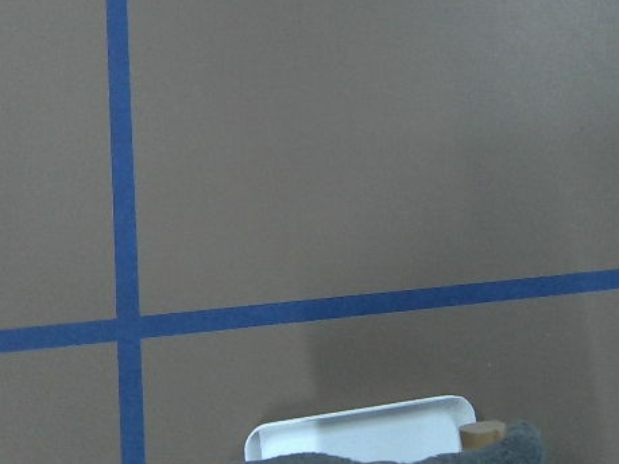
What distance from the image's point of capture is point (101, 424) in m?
0.285

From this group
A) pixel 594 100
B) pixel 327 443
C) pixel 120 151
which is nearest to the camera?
pixel 327 443

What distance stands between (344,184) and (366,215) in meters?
0.019

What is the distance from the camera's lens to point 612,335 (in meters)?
0.305

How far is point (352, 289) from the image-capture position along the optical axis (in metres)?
0.302

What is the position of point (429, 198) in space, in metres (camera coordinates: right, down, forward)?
(0.060, -0.017, 0.312)

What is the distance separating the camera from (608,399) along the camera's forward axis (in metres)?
0.300

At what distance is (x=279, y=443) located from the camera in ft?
0.934

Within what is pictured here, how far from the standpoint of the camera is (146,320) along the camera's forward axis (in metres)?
0.294

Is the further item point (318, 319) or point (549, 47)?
point (549, 47)

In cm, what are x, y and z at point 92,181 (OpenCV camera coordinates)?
(-10.2, -2.4, 30.3)

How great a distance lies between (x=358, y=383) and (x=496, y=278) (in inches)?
3.38

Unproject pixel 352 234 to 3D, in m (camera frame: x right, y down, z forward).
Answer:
(0.021, 0.001, 0.306)

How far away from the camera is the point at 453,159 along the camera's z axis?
0.316 meters

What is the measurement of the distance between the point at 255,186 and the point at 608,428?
8.19 inches

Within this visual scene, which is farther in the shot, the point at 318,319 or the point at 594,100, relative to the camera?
the point at 594,100

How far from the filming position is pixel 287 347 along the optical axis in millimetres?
295

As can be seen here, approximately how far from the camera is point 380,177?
0.312 meters

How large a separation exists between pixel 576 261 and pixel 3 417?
0.276 meters

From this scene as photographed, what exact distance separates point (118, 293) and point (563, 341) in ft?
0.702

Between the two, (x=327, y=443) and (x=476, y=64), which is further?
(x=476, y=64)

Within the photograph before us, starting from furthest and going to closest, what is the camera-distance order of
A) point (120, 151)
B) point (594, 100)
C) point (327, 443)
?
point (594, 100), point (120, 151), point (327, 443)
